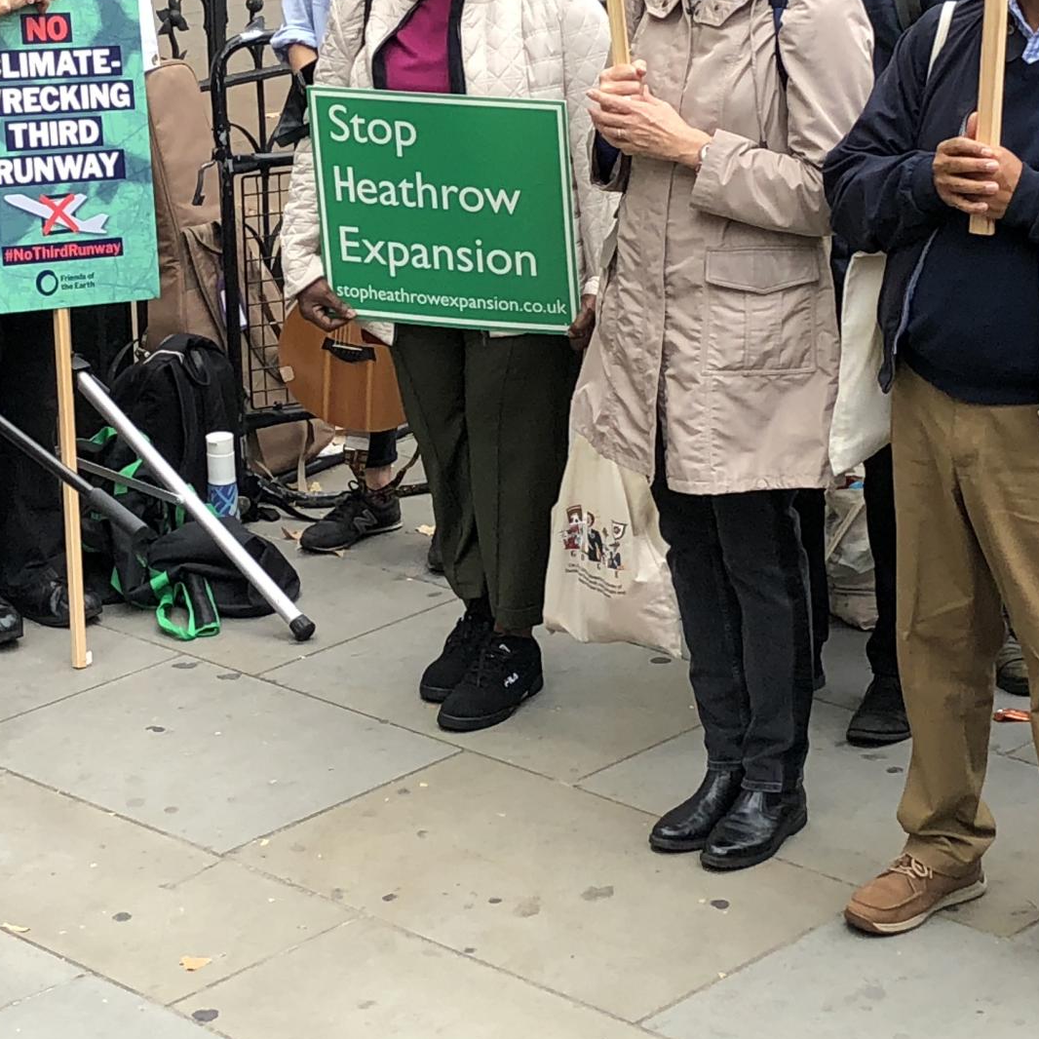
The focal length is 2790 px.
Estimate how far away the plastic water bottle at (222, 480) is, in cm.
765.6
